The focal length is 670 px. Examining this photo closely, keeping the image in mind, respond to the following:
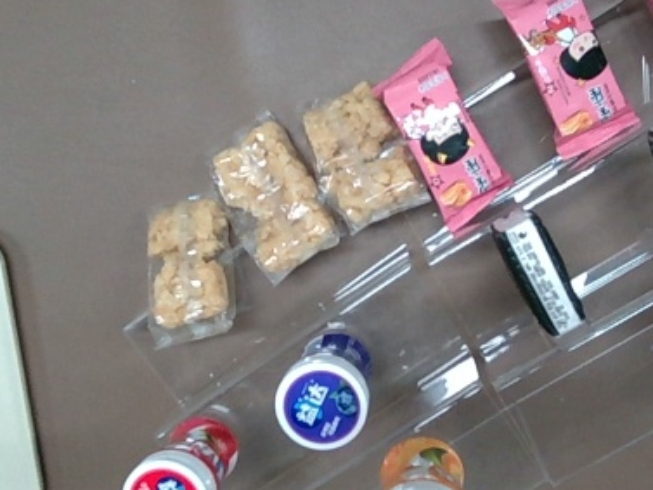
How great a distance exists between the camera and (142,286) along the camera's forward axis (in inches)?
22.76

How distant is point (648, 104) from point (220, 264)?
35.1cm

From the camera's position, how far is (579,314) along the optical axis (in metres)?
0.39

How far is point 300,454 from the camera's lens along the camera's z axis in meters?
0.57

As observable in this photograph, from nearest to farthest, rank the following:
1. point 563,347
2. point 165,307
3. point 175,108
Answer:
point 563,347 → point 165,307 → point 175,108

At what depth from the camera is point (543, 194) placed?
1.696 ft

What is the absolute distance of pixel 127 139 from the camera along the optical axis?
56.7cm

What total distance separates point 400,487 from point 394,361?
0.22m

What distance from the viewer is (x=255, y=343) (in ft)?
1.85

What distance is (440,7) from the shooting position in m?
0.52

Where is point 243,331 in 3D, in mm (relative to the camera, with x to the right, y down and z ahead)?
(-69, 73, 565)

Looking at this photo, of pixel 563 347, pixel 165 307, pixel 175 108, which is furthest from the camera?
pixel 175 108

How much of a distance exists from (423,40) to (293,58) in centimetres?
10.2

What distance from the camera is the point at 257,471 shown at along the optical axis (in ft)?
1.90

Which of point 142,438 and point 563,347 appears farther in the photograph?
point 142,438

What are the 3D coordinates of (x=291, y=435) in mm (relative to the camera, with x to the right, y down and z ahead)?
(-20, 114, 393)

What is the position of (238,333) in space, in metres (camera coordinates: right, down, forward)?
(-0.073, 0.075, 0.566)

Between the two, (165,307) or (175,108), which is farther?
(175,108)

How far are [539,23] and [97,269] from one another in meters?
0.40

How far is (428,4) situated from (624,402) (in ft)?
1.17

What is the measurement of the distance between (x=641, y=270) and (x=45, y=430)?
0.53 metres

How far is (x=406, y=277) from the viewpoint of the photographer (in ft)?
1.77

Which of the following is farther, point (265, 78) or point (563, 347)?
point (265, 78)
